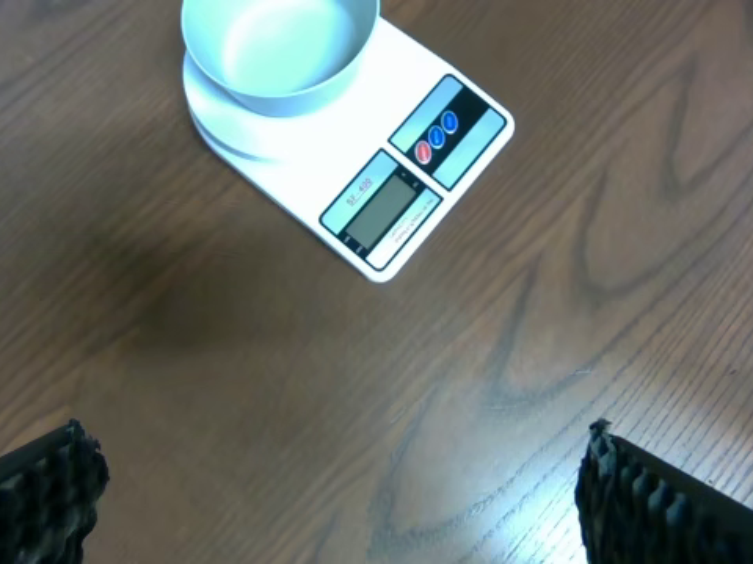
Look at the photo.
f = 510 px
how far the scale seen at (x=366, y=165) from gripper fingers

The fingertips are 10.8 in from the scale seen at (x=366, y=165).

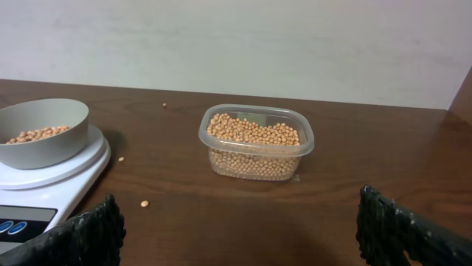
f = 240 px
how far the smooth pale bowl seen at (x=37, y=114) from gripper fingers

The fingertips are 14.8 in from the smooth pale bowl seen at (x=37, y=114).

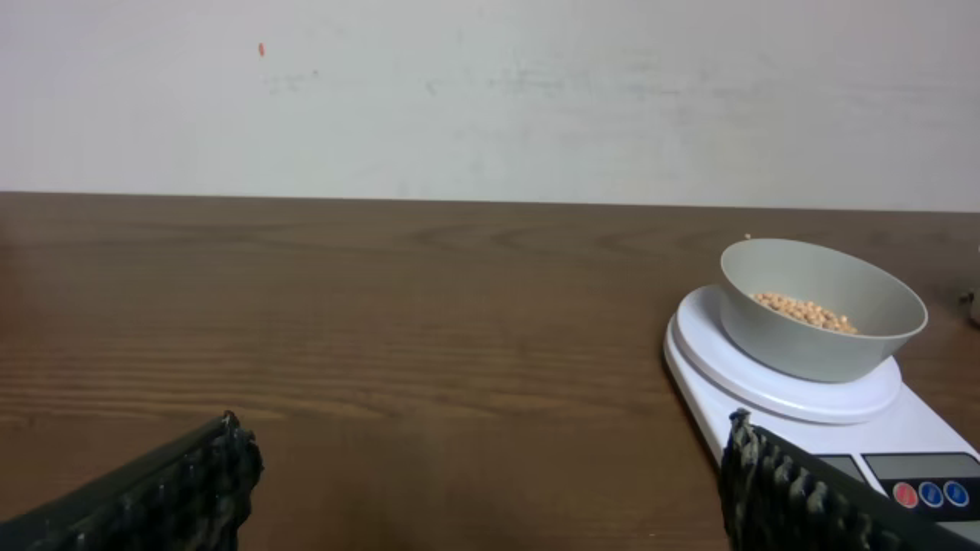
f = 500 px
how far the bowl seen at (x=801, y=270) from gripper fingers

The fingertips are 14.0 in from the bowl seen at (x=801, y=270).

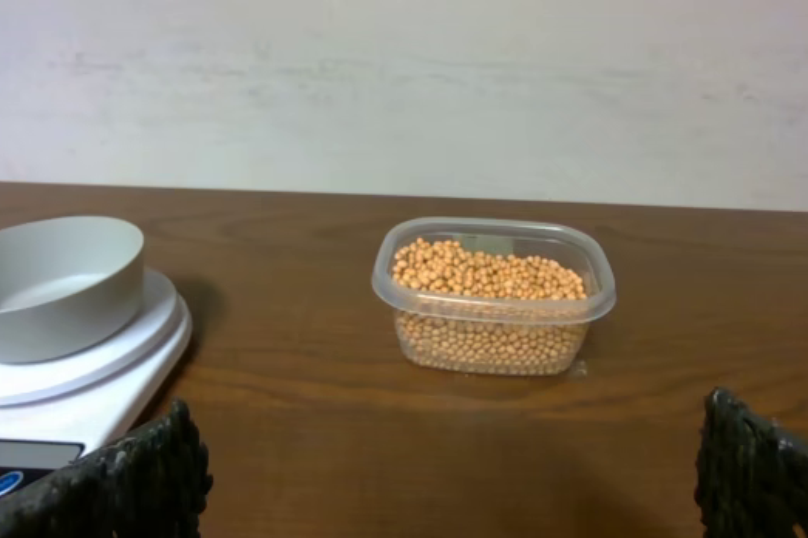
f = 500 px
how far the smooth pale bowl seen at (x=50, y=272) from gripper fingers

The fingertips are 14.9 in from the smooth pale bowl seen at (x=50, y=272).

